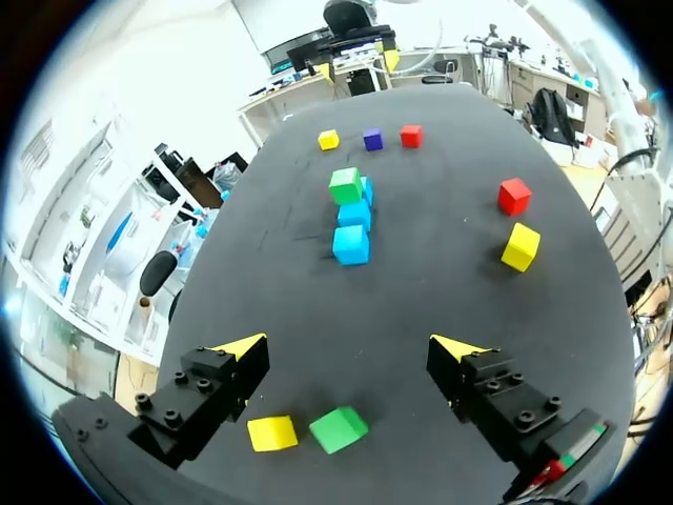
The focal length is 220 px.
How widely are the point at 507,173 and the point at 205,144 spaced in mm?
2672

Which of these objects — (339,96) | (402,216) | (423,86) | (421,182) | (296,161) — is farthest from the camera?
(339,96)

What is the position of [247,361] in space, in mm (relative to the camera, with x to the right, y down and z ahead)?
(-42, 44, 79)

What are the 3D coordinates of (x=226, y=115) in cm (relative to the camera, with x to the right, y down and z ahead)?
(-148.8, -175.8, 202.2)

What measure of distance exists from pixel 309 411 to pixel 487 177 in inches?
13.96

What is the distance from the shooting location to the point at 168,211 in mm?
1170

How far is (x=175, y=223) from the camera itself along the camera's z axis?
5.020ft

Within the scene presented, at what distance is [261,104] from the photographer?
249.8 centimetres

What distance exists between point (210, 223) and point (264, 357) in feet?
4.441

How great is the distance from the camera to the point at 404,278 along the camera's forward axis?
0.700ft

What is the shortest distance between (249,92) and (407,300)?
11.159 feet

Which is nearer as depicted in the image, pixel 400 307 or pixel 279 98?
pixel 400 307

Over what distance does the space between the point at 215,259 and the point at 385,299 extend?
0.971ft

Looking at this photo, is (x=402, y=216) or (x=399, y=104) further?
(x=399, y=104)

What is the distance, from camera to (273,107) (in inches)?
105.09

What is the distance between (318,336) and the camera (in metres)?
0.207

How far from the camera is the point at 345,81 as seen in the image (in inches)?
89.54

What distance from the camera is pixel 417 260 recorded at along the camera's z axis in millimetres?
219

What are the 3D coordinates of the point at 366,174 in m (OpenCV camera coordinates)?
(0.030, -0.130, 0.329)

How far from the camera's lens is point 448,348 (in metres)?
0.084

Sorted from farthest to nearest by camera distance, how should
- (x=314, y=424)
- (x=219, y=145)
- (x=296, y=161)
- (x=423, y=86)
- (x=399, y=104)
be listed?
1. (x=219, y=145)
2. (x=423, y=86)
3. (x=399, y=104)
4. (x=296, y=161)
5. (x=314, y=424)

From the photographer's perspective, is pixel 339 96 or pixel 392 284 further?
pixel 339 96

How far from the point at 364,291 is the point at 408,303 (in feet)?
0.152
